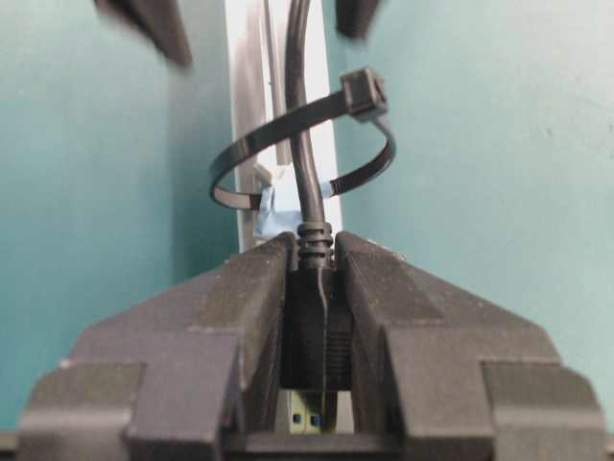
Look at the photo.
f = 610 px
Input: Which is the more faraway one, pixel (80, 84) or pixel (276, 250)? Return JSON.
Output: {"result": "pixel (80, 84)"}
Input: What's the distance from my viewpoint to the silver frame bar? Give it in centimetres. Return JSON.
Output: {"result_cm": 19.7}
